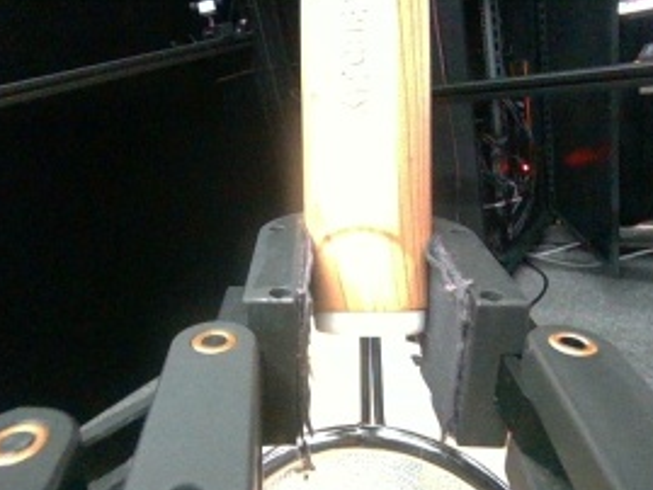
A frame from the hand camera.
Any handle in view?

Yes.

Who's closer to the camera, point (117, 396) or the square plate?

Not in view.

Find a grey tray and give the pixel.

Can't see any grey tray.

